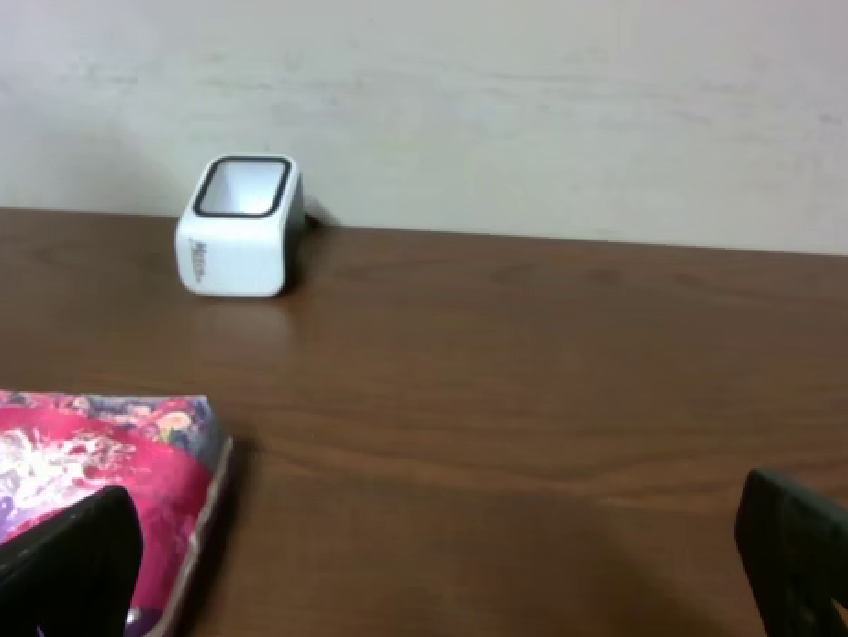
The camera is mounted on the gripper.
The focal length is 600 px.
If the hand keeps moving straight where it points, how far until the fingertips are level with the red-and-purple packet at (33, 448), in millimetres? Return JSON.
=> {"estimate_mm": 135}
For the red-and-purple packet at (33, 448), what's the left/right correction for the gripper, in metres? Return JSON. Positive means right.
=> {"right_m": -0.170}
